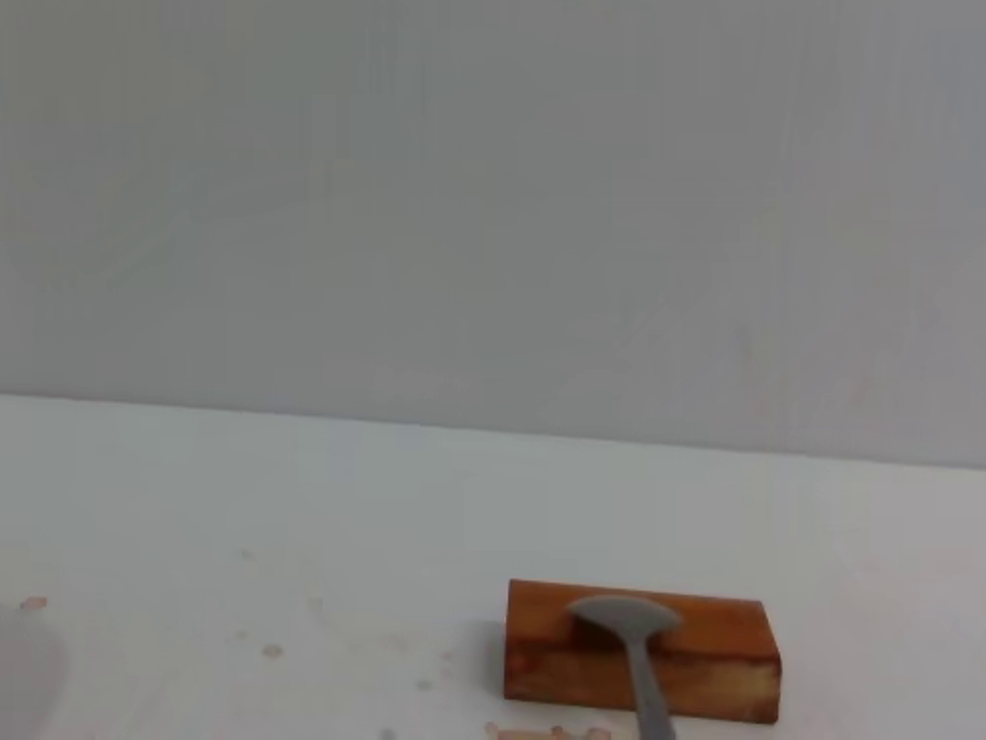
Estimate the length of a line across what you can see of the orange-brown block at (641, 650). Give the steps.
Actual size ≈ 6.0 cm
Edges: (506, 638), (781, 664)
Apparent size = √((781 − 506)² + (664 − 638)²) = 276 px
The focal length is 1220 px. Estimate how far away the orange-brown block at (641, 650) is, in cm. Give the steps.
Distance = focal length × actual size / apparent size = 1220 × 6.0 / 276 = 26.5 cm
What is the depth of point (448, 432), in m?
0.454
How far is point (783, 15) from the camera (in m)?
0.400
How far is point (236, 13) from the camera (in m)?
0.428
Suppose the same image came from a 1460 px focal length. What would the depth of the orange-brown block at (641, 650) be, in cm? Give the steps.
Distance = focal length × actual size / apparent size = 1460 × 6.0 / 276 = 31.7 cm
